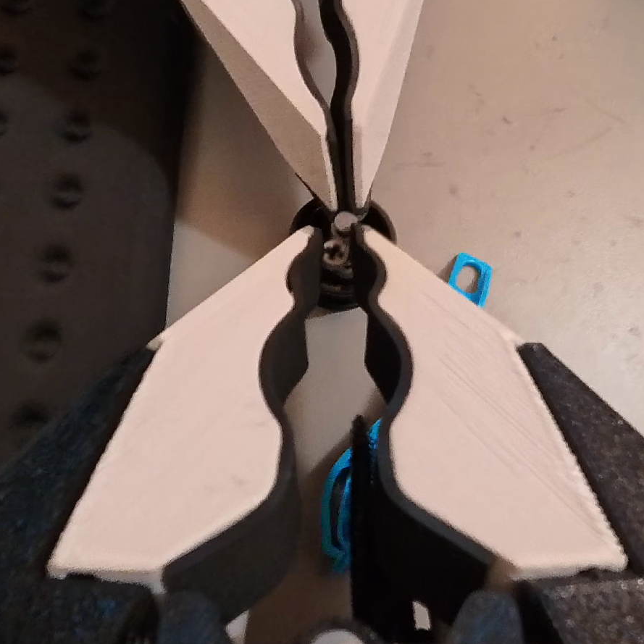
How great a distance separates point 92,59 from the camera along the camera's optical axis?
17.7cm

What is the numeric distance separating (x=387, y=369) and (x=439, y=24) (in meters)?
0.161

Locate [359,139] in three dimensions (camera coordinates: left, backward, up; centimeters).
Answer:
(-1.0, -14.2, 4.5)

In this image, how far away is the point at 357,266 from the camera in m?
0.126

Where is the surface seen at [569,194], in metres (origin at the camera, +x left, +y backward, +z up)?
(-0.084, -0.191, 0.043)

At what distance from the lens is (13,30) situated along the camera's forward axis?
0.584 feet

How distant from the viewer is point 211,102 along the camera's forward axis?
0.197 metres

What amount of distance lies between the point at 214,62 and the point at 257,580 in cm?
17.9

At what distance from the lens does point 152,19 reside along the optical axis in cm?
18.4

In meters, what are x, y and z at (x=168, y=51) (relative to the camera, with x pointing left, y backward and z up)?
(0.049, -0.186, 0.088)

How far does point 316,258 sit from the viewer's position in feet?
0.415

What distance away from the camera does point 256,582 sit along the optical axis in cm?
7.5

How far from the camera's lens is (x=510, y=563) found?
0.211 ft

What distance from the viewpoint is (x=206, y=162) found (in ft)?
0.626
